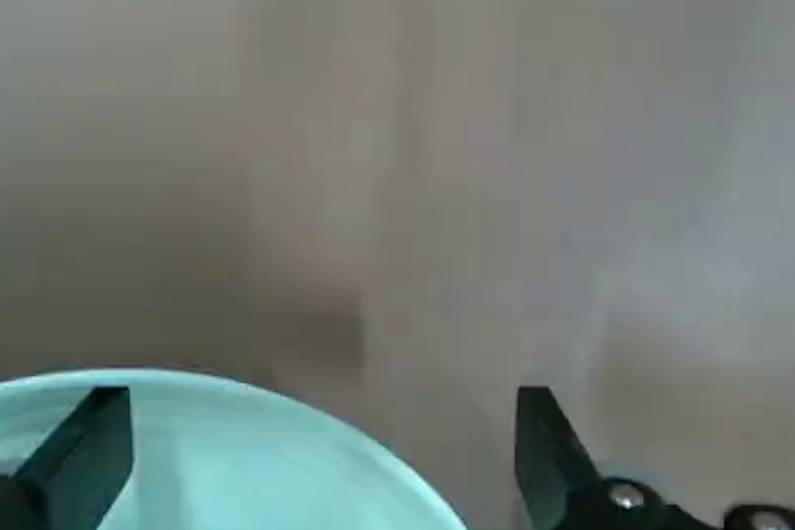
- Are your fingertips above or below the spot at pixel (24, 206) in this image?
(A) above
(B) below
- B
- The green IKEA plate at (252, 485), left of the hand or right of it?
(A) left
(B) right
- A
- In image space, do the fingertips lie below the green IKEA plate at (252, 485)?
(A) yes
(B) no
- B
